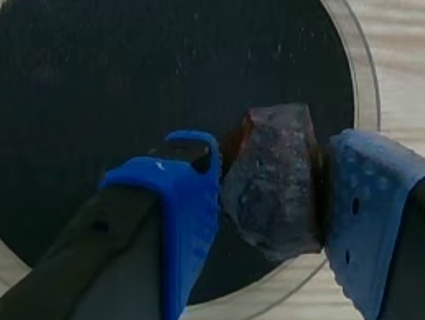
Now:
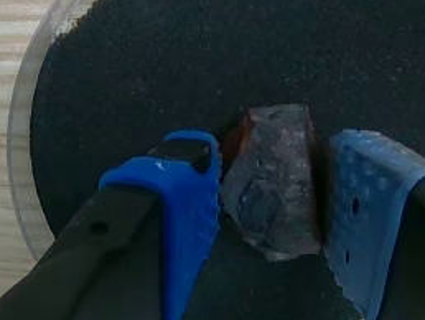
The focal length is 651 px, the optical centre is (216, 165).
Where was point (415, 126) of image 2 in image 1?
[297, 95]
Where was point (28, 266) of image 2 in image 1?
out of view
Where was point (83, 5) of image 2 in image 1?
out of view
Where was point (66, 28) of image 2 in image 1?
out of view
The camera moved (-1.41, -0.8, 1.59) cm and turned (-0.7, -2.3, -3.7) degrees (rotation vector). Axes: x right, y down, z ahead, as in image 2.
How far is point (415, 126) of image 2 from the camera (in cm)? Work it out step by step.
In image 1: (297, 95)
Lens distortion: small
Corrected for the turn = (297, 95) rotated by (0.7, 2.3, 3.7) degrees = (328, 93)
Shift in x = 328 - 415 = -87 px
Pixels from centre = 328 - 216 = 112 px
Depth = (focal length · move right - pixels from centre · move ahead) / shift = (651 · (-1.41) - 112 · 1.59) / (-87) = (-917.91 - 178.08) / (-87) = -1095.99 / (-87) = 12.6 cm
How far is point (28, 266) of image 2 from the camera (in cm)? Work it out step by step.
In image 1: out of view, so can't triangulate
Depth by eye ≈ 13.1 cm
